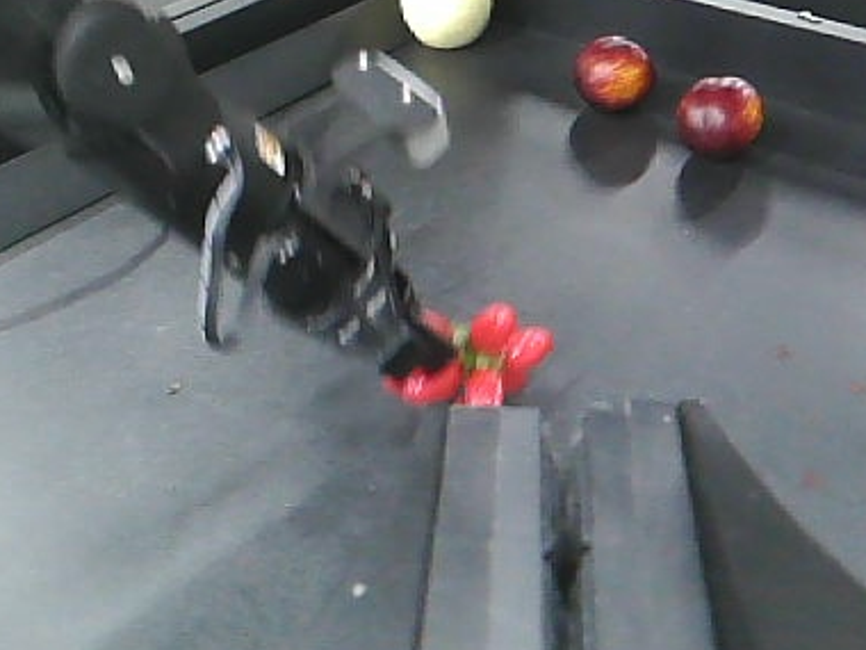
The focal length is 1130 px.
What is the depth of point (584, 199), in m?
0.794
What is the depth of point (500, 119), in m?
0.896
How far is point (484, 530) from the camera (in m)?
0.095
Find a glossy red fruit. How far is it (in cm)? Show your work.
Location: (723, 110)
Endpoints: (677, 116), (762, 116)
Apparent span = 762 - 677 = 85 px
Physical span: about 6.0 cm
Depth = focal length * physical span / apparent span = 1130 * 6.0 / 85 = 79.8 cm
